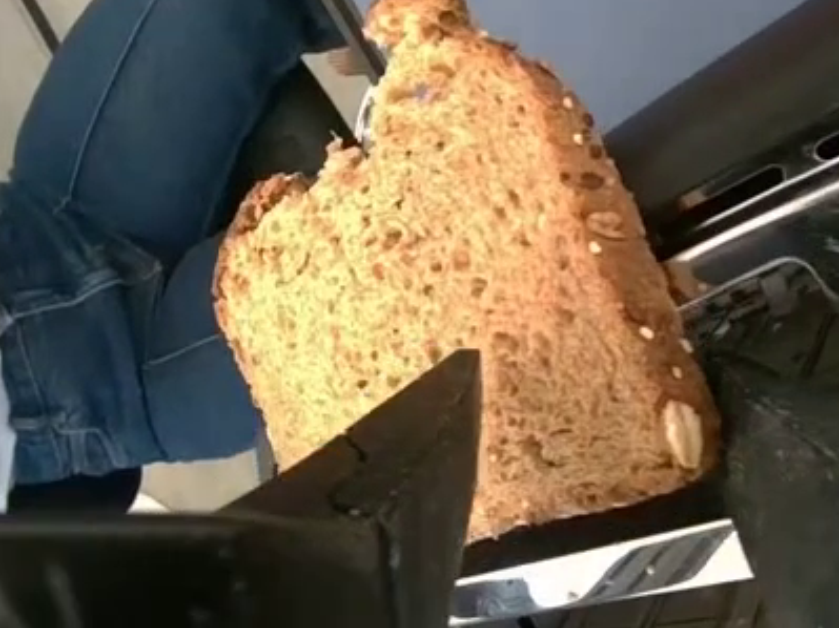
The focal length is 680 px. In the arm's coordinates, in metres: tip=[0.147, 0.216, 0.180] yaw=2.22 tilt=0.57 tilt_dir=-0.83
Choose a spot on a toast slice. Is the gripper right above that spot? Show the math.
Toast slice: at (564, 475)
Going straight down, the gripper lands at: (588, 373)
Offset right in the image: about -0.002 m
Offset up in the image: about -0.020 m
Image right, in the arm's axes = (cos(yaw), sin(yaw)) = (cos(2.22), sin(2.22)) = (-0.605, 0.797)
Image up, in the arm's axes = (-sin(yaw), cos(yaw)) = (-0.797, -0.605)
Move = offset right * image right + offset up * image up = -0.002 * (-0.605, 0.797) + (-0.020) * (-0.797, -0.605) = (0.017, 0.011) m
Target = tip + move = (0.147, 0.216) + (0.017, 0.011) = (0.164, 0.227) m
Distance to move = sqrt(0.017^2 + 0.011^2) = 0.02025 m
Lined up (within 0.02 m)? 0.02025 >= 0.02, so no
